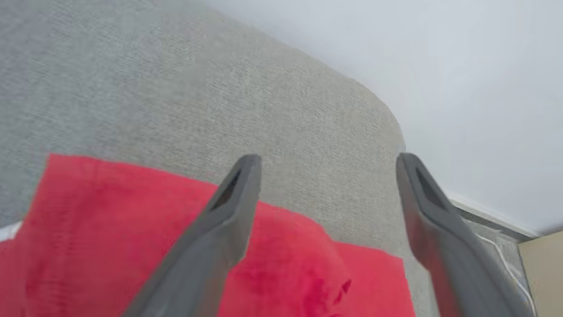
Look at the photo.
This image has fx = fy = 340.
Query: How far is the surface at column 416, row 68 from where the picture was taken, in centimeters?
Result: Approximately 49.8 cm.
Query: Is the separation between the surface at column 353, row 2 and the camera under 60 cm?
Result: Yes.
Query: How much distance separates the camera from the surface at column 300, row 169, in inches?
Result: Maybe 11.2 in.
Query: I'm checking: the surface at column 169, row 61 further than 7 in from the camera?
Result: Yes.
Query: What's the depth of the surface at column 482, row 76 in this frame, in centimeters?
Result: About 48.8 cm.
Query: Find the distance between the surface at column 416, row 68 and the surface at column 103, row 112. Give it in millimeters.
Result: Around 432 mm.
